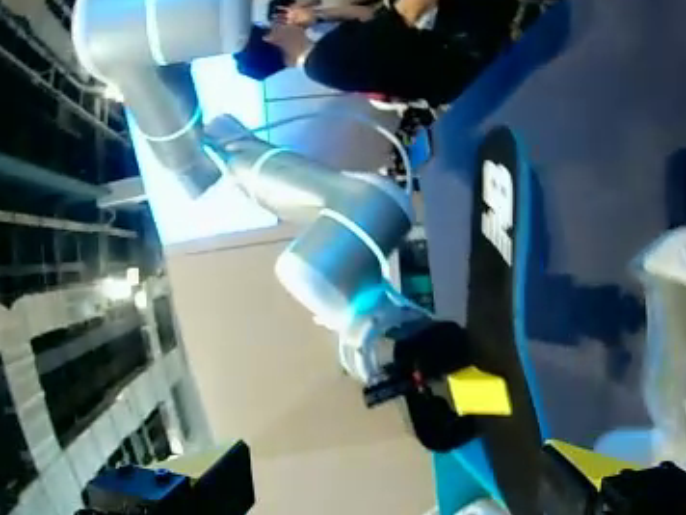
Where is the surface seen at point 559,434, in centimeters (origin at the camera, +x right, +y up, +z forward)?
(32.2, -26.5, 50.8)

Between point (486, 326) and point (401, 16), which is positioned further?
point (401, 16)

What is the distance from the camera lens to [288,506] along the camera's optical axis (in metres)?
2.26

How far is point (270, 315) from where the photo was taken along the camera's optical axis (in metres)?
2.36

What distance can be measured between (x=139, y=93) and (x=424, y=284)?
161.6 centimetres

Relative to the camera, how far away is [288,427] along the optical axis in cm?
247.5

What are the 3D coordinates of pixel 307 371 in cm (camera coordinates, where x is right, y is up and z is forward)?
(-22.8, -69.2, 243.6)

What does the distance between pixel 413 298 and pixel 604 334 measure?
147.5 cm

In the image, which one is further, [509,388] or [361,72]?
[361,72]

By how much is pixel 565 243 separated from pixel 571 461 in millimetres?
476

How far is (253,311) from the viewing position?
234.9 cm

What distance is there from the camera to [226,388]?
2397 millimetres

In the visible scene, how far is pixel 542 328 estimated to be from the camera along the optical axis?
55.2 centimetres

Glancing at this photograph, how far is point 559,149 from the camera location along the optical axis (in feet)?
1.53

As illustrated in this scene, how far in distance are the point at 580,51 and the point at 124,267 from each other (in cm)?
770.6

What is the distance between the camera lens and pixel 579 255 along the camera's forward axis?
0.45 meters

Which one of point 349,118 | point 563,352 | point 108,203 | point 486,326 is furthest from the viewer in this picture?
point 108,203

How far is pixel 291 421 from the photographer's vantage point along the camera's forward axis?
247.1 cm

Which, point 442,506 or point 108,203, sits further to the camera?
point 108,203

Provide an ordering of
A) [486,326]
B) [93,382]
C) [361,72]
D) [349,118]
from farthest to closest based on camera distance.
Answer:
1. [93,382]
2. [349,118]
3. [361,72]
4. [486,326]

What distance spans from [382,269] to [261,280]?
6.244ft

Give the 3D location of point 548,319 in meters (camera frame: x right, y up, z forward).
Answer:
(0.296, -0.087, 0.533)

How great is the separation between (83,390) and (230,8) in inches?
254.67
